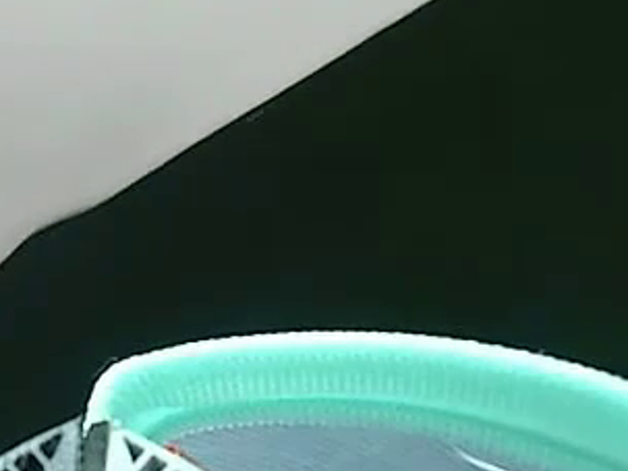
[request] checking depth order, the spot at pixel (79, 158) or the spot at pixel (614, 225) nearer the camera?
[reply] the spot at pixel (614, 225)
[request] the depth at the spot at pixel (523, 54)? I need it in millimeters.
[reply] 375 mm
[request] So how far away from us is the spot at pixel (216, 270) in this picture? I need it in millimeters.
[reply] 370 mm
